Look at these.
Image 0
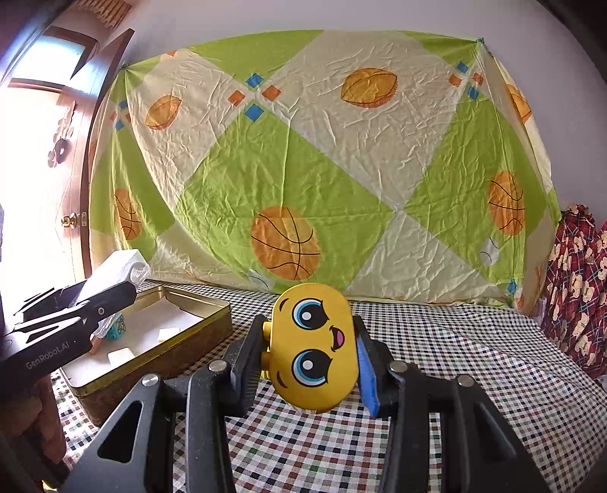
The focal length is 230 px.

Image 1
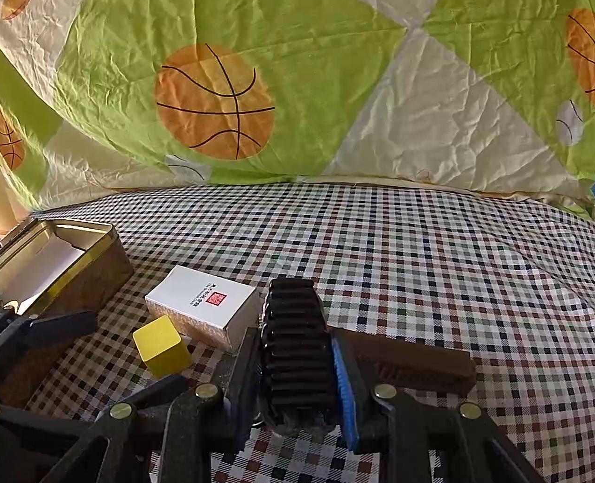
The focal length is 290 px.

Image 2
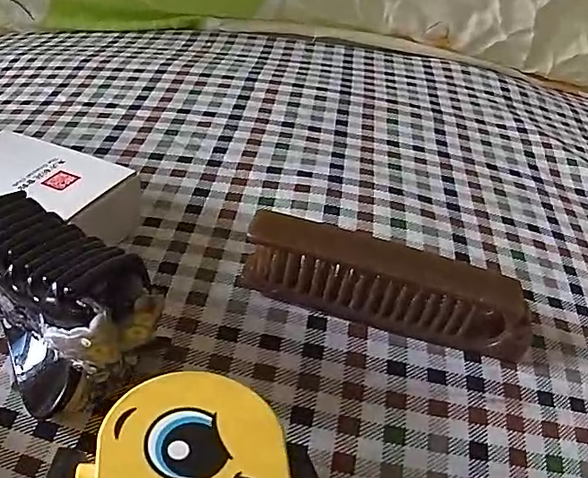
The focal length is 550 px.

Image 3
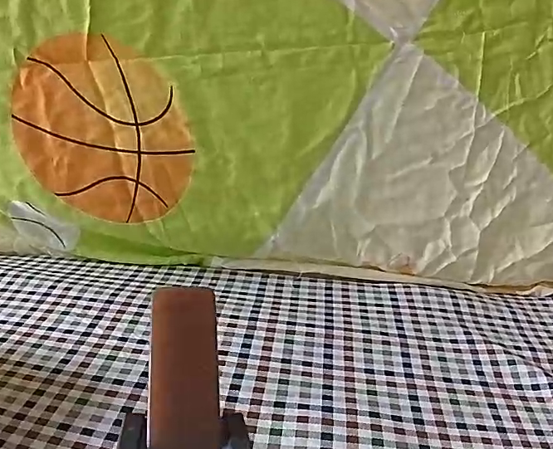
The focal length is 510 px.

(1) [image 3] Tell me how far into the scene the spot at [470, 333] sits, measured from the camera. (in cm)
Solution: It's roughly 36.5 centimeters from the lens.
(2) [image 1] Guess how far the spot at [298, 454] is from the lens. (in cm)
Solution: It's roughly 11.4 centimeters from the lens.
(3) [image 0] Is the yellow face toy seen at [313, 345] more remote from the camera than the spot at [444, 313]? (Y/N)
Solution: N
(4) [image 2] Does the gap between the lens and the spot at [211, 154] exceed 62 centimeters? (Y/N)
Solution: N
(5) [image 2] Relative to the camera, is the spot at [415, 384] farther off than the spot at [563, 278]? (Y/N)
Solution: N
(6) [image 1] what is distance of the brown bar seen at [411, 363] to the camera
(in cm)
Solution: It's about 13.2 centimeters away.
